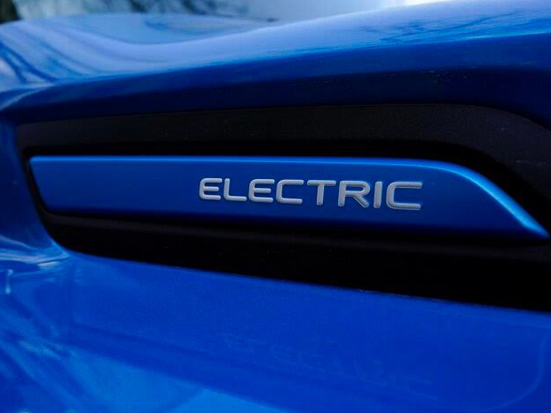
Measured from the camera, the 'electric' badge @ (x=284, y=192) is 0.850 meters away.
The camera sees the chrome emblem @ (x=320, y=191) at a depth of 0.831 meters.
